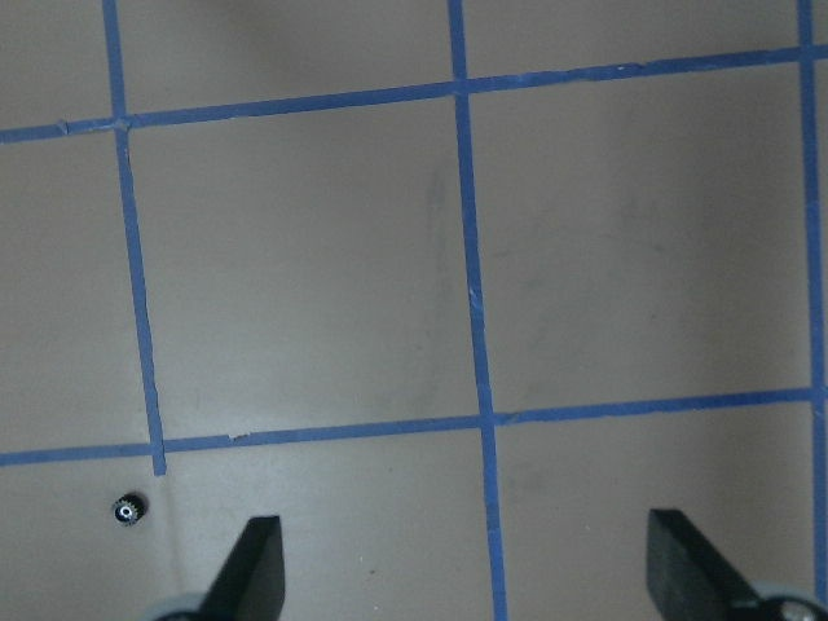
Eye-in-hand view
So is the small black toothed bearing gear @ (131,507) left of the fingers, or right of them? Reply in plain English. To center on the small black toothed bearing gear @ (131,507), the arm must translate left.
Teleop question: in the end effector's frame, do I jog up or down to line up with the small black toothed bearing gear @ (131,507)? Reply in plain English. To aim directly at the small black toothed bearing gear @ (131,507), the end effector must shift, in its own frame, down.
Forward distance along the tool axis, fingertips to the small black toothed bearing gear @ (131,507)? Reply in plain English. The remaining forward travel before the fingers are even with the small black toothed bearing gear @ (131,507) is 0.274 m.
